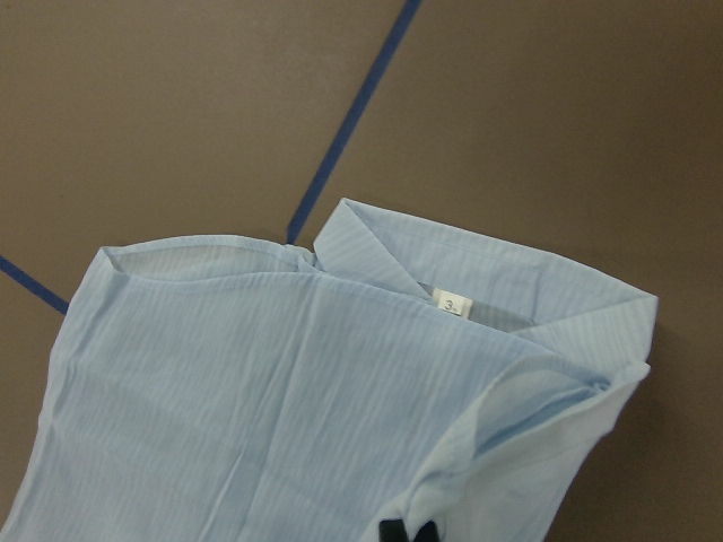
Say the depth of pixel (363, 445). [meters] 0.334 meters
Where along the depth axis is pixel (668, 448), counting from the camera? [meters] 0.292 meters
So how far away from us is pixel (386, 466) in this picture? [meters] 0.329 meters
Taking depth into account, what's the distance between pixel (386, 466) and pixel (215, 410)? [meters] 0.124 meters
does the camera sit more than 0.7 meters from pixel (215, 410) no
